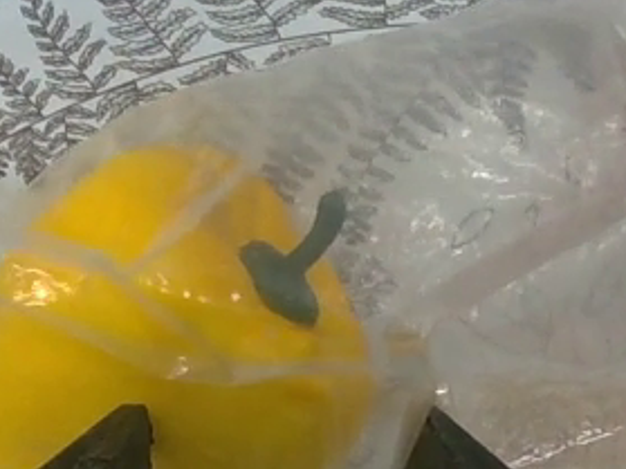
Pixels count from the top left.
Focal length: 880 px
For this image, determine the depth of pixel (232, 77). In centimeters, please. 21.0 centimetres
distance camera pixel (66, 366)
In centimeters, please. 16.0 centimetres
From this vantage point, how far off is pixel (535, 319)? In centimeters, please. 21.1 centimetres
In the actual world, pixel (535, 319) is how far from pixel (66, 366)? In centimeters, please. 11.1 centimetres
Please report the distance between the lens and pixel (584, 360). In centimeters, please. 21.1 centimetres
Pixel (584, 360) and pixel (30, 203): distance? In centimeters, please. 14.0 centimetres
